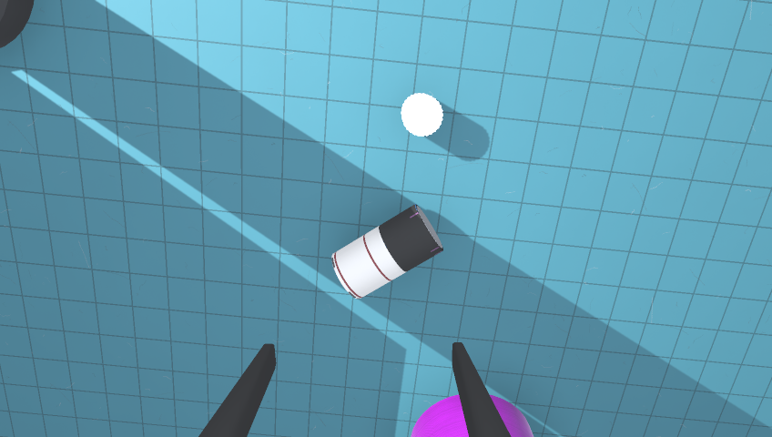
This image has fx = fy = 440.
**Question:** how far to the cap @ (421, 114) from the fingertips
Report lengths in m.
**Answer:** 0.132 metres.

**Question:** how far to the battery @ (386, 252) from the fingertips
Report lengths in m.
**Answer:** 0.098 metres.

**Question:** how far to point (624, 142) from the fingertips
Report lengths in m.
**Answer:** 0.207 metres.

